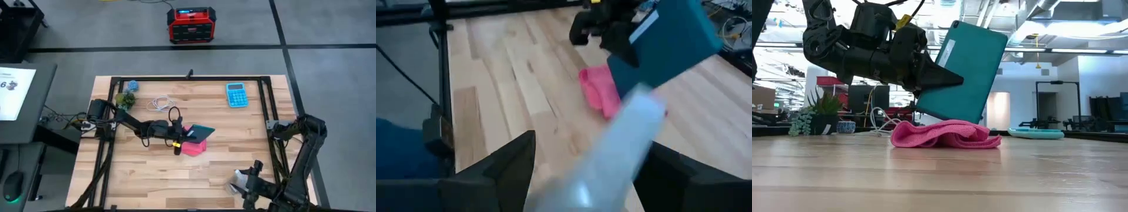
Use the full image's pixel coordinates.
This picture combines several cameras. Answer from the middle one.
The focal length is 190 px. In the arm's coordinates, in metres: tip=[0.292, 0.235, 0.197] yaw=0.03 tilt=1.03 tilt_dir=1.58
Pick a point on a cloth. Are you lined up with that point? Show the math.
Cloth: pixel (599, 88)
Where the gripper would land if lowered straight down: (564, 210)
Offset right in the picture ≈ 0.069 m
Offset up in the picture ≈ 0.214 m
Picture right, in the arm's axes = (cos(yaw), sin(yaw)) = (cos(0.03), sin(0.03)) = (1.000, 0.030)
Picture up, in the arm's axes = (-sin(yaw), cos(yaw)) = (-0.030, 1.000)
Move = offset right × picture right + offset up × picture up = 0.069 × (1.000, 0.030) + 0.214 × (-0.030, 1.000) = (0.063, 0.216) m
New position = tip + move = (0.292, 0.235) + (0.063, 0.216) = (0.355, 0.451) m
Distance to move = √(0.063² + 0.216²) = 0.225 m
Lined up (within 0.02 m)? 0.225 ≥ 0.02, so no
